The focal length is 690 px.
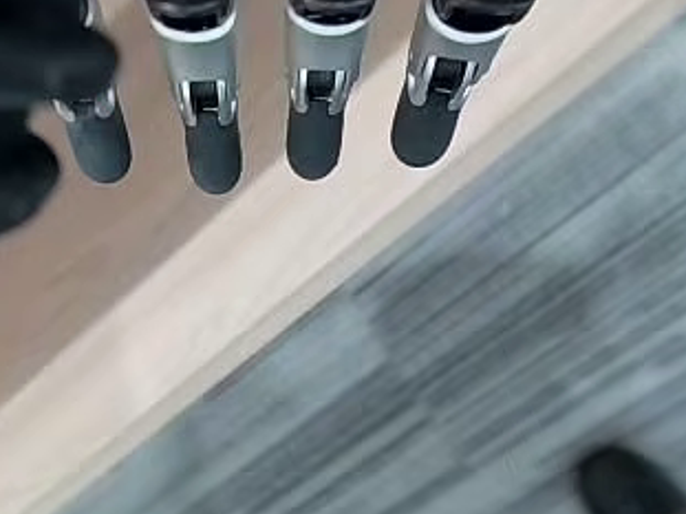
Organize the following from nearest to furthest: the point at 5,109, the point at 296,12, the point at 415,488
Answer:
the point at 5,109 → the point at 296,12 → the point at 415,488

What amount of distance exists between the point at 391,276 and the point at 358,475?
0.585ft

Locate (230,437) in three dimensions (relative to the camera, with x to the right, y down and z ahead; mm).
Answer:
(-105, 172, 648)

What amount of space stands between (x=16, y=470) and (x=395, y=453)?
372 mm

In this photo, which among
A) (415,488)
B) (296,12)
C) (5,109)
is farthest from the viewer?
(415,488)

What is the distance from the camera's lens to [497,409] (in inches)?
23.95

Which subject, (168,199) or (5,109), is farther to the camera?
(168,199)

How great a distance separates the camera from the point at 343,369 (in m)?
0.640

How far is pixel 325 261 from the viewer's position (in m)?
0.622

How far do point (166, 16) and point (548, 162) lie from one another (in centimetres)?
55.1

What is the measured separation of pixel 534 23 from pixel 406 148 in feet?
1.515

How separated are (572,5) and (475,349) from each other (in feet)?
0.896

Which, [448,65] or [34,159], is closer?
[34,159]

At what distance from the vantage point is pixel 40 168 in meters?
0.061

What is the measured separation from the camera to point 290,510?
2.041 ft

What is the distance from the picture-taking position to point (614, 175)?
2.068ft

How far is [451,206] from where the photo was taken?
651mm

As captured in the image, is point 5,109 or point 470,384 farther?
point 470,384

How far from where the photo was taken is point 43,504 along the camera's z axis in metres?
0.672

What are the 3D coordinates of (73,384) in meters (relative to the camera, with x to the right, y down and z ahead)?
(-0.260, 0.123, 0.641)

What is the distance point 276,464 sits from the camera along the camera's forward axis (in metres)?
0.633

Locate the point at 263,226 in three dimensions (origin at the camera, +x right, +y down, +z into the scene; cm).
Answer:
(-7.1, -2.8, 62.9)

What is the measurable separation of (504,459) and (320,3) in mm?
524
